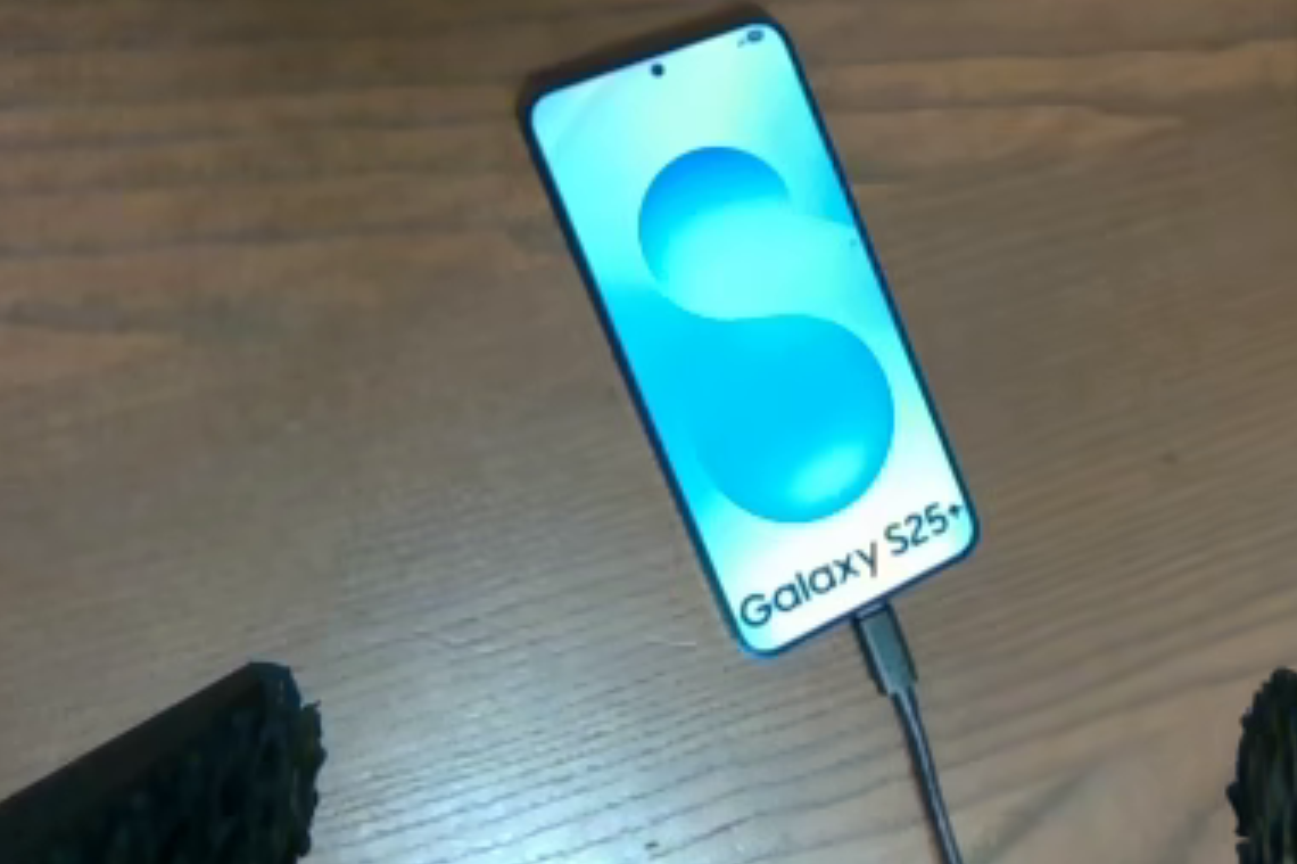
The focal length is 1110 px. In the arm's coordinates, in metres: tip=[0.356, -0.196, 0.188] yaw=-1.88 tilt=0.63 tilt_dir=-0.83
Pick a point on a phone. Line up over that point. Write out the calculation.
Phone: pixel (677, 128)
Where the gripper would land: (517, 531)
Offset right in the image ≈ 0.036 m
Offset up in the image ≈ 0.104 m
Image right, in the arm's axes = (cos(yaw), sin(yaw)) = (cos(-1.88), sin(-1.88)) = (-0.304, -0.953)
Image up, in the arm's axes = (-sin(yaw), cos(yaw)) = (0.953, -0.304)
Move = offset right × image right + offset up × image up = 0.036 × (-0.304, -0.953) + 0.104 × (0.953, -0.304) = (0.088, -0.066) m
Target = tip + move = (0.356, -0.196) + (0.088, -0.066) = (0.444, -0.262) m
Distance to move = √(0.088² + (-0.066)²) = 0.110 m
Lined up already (within 0.02 m)? 0.110 ≥ 0.02, so no
